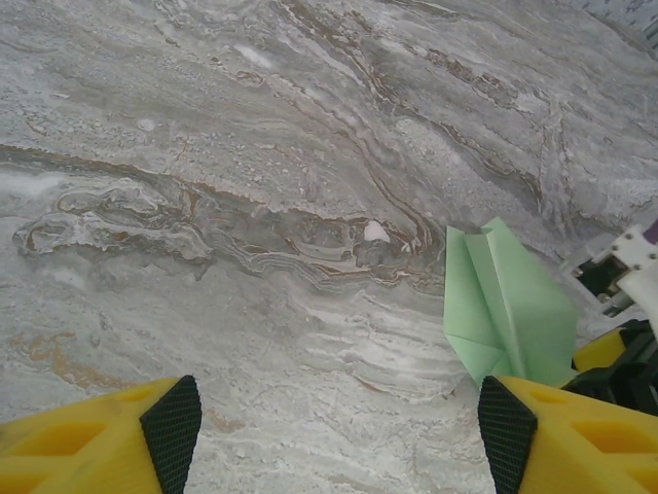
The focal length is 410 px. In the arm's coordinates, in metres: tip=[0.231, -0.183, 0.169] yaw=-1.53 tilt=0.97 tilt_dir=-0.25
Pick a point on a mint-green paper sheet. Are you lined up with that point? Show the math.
Mint-green paper sheet: pixel (510, 319)
Going straight down, the gripper lands at: (233, 427)
Offset right in the picture ≈ 0.191 m
Offset up in the picture ≈ 0.075 m
Picture right, in the arm's axes = (cos(yaw), sin(yaw)) = (cos(-1.53), sin(-1.53)) = (0.041, -0.999)
Picture up, in the arm's axes = (-sin(yaw), cos(yaw)) = (0.999, 0.041)
Move = offset right × picture right + offset up × picture up = 0.191 × (0.041, -0.999) + 0.075 × (0.999, 0.041) = (0.083, -0.188) m
Goal = tip + move = (0.231, -0.183) + (0.083, -0.188) = (0.314, -0.371) m
Length of the move = √(0.083² + (-0.188)²) = 0.206 m
Lined up (within 0.02 m)? 0.206 ≥ 0.02, so no
